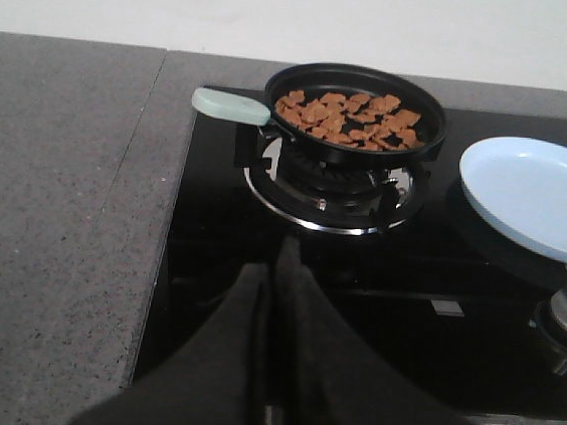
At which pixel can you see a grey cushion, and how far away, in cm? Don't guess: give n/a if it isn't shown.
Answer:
n/a
Range to the black pan at column 360, row 88? Reply in plain English. Don't guess: give n/a if it isn't shown.
Answer:
I'd say 50.3 centimetres.
